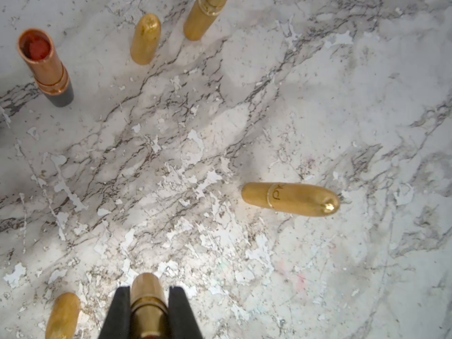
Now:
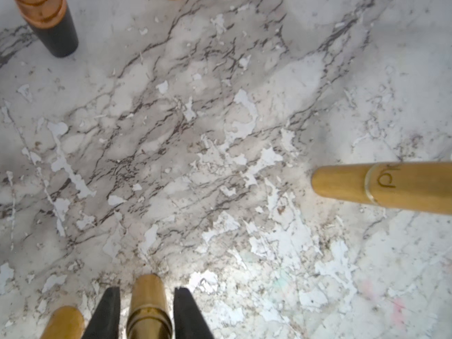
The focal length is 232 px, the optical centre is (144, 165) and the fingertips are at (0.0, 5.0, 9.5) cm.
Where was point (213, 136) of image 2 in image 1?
[173, 163]
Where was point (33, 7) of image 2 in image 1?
[48, 86]
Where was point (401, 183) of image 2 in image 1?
[283, 197]
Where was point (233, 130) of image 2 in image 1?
[187, 158]
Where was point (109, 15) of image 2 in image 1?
[96, 76]
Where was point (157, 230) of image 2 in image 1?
[134, 233]
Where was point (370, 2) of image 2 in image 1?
[279, 68]
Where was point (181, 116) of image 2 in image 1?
[150, 149]
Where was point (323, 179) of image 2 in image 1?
[248, 192]
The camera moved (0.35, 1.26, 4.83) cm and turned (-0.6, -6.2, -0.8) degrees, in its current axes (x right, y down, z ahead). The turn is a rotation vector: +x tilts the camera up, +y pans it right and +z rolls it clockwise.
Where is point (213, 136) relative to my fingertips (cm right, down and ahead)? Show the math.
Same point in image 1: (173, 163)
Lens distortion: small
Without the rotation = (173, 163) rotated by (0.6, 6.2, 0.8) degrees = (199, 161)
Shift in y = 161 - 136 = 25 px
Pixels from centre = 161 - 165 = -4 px
Depth = (focal length · move down - pixels from centre · move ahead) / shift = (232 · 1.26 - (-4) · 4.83) / 25 = (292.32 - (-19.32)) / 25 = 311.64 / 25 = 12.5 cm
Right of the camera ≈ 3.7 cm
Down from the camera ≈ -1.4 cm
From the fingertips = (right, down, depth) - fingertips = (3.7, -1.4, 12.5) - (0.0, 5.0, 9.5) = (3.7, -6.4, 3.0) cm
Is that point where the fingertips would close? no
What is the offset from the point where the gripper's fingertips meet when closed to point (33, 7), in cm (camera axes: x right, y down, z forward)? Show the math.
Same point in image 1: (48, 86)
Lens distortion: small
Without the rotation = (48, 86) rotated by (0.6, 6.2, 0.8) degrees = (77, 85)
Shift in y = 85 - 7 = 78 px
Pixels from centre = 85 - 165 = -80 px
Depth = (focal length · move down - pixels from centre · move ahead) / shift = (232 · 1.26 - (-80) · 4.83) / 78 = (292.32 - (-386.4)) / 78 = 678.72 / 78 = 8.7 cm
Right of the camera ≈ -4.2 cm
Down from the camera ≈ -5.6 cm
From the fingertips = (right, down, depth) - fingertips = (-4.2, -5.6, 8.7) - (0.0, 5.0, 9.5) = (-4.2, -10.6, -0.8) cm
Is that point where the fingertips would close? no
